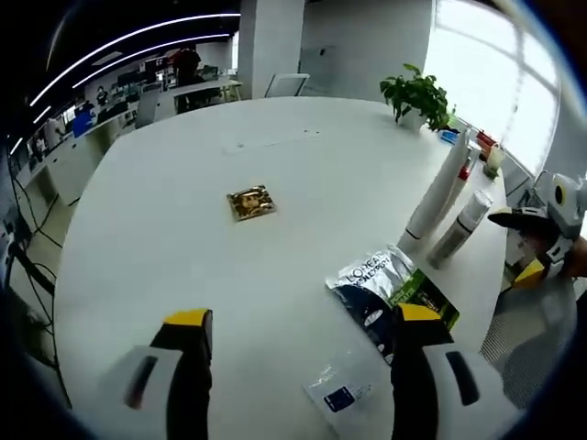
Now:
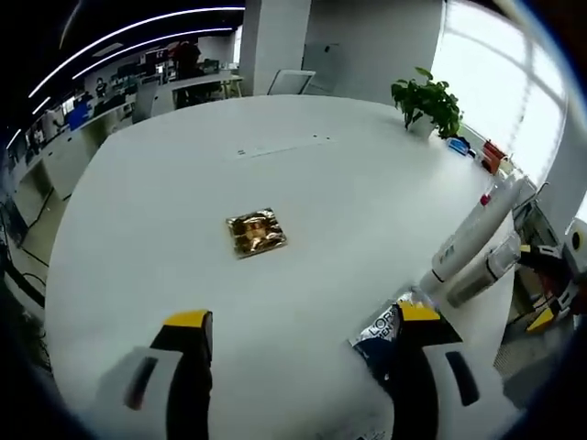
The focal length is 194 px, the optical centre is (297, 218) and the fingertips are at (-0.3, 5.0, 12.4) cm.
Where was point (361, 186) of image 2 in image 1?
[347, 169]
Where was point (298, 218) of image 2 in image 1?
[289, 196]
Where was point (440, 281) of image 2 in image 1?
[415, 239]
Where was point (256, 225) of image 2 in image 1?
[251, 198]
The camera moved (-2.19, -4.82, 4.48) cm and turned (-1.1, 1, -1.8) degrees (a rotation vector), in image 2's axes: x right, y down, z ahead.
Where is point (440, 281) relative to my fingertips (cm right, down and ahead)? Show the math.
In image 1: (415, 239)
Lens distortion: too large to triangulate
Depth by eye ≈ 17.7 cm
Right of the camera ≈ 17.3 cm
Down from the camera ≈ 7.6 cm
Offset = (right, down, depth) − fingertips = (17.3, 7.6, 17.7) − (-0.3, 5.0, 12.4) = (17.6, 2.6, 5.3) cm
If I closed now, would that point be between the fingertips? no
